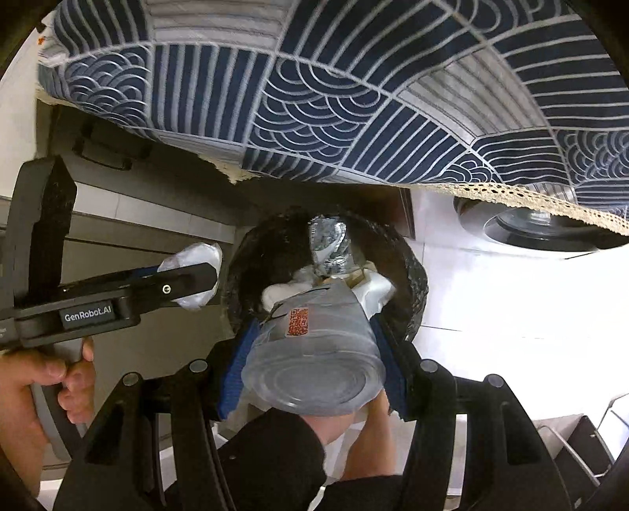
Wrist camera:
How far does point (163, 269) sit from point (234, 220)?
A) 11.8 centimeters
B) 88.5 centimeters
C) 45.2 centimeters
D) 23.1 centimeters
B
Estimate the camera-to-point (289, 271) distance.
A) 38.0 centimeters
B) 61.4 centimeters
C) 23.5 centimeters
A
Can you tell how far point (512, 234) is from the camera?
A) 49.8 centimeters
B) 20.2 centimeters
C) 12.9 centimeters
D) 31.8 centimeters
D
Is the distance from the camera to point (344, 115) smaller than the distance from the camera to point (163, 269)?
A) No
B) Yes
B
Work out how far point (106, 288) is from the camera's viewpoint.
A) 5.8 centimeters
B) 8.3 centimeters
B
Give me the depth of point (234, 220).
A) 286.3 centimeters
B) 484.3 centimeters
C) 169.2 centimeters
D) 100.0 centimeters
D
